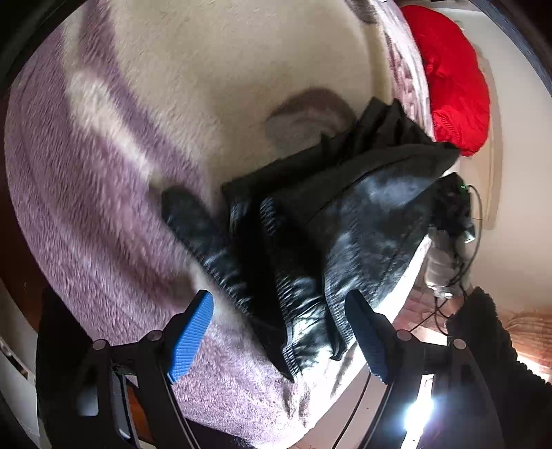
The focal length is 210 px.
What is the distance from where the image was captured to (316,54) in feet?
0.540

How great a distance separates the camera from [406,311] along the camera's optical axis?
1.523 m

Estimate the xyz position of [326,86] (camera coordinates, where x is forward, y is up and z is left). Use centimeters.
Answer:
(18.4, 15.4, -5.7)

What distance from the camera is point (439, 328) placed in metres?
1.283

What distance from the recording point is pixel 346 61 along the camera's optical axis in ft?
0.644

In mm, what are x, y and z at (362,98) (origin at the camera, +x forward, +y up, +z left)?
(230, 180, -121)

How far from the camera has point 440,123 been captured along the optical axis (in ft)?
2.157

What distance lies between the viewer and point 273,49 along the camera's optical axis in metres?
0.135

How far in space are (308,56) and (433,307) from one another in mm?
2022

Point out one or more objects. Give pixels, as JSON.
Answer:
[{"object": "black shiny jacket", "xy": [331, 221]}, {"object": "red garment", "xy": [452, 79]}]

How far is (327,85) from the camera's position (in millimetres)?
185

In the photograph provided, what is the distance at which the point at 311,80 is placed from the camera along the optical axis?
16.9 centimetres
